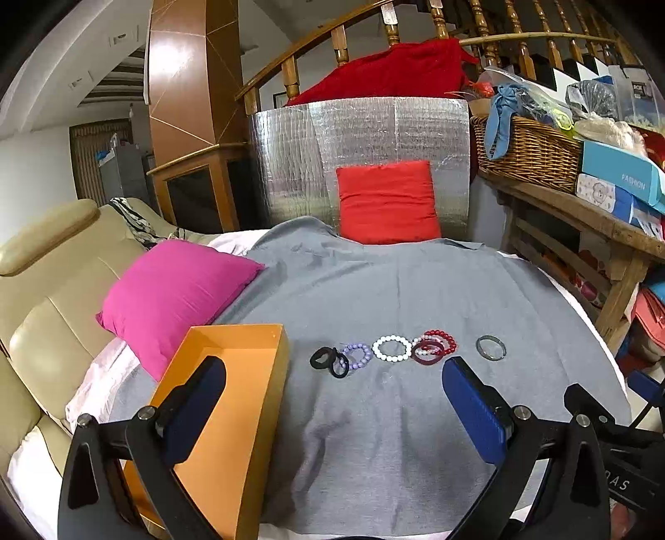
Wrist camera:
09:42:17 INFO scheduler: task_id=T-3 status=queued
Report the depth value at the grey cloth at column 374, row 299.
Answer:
Depth: 569 millimetres.
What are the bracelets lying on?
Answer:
A grey cloth
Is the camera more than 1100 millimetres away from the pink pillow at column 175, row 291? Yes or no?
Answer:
No.
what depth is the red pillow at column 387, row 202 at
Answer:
Its depth is about 956 millimetres.
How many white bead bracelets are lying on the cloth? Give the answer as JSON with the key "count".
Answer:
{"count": 1}
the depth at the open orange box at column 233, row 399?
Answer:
The open orange box at column 233, row 399 sits about 360 millimetres away.
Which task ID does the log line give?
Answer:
The task ID is T-3.
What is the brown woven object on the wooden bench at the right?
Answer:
It is a wicker basket.
